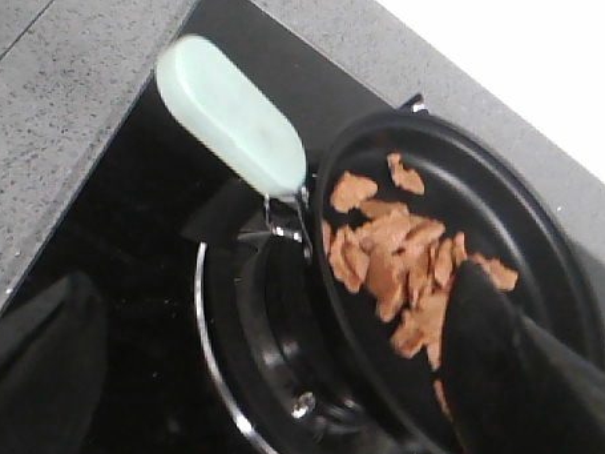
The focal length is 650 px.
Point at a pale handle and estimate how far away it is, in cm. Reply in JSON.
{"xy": [206, 92], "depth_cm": 20.2}
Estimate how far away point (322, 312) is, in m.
0.241
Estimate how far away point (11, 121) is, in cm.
29.4
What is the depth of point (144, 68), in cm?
35.3
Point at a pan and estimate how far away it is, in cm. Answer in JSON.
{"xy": [475, 195], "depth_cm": 34.8}
